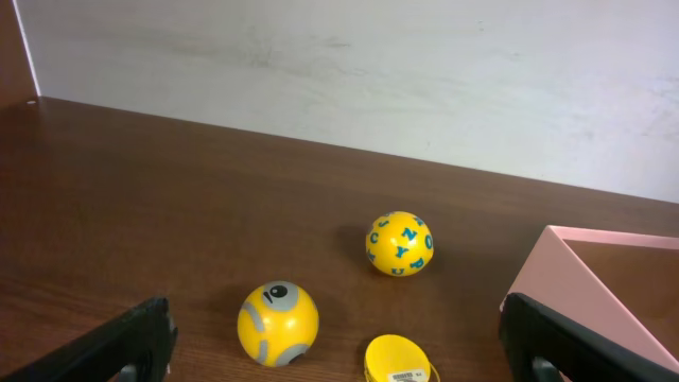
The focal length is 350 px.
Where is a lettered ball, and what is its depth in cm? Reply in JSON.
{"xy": [399, 240], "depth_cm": 31.9}
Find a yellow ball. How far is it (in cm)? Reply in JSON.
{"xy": [279, 312], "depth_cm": 22.7}
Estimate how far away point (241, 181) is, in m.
0.469
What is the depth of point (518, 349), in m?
0.087
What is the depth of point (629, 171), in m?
0.614
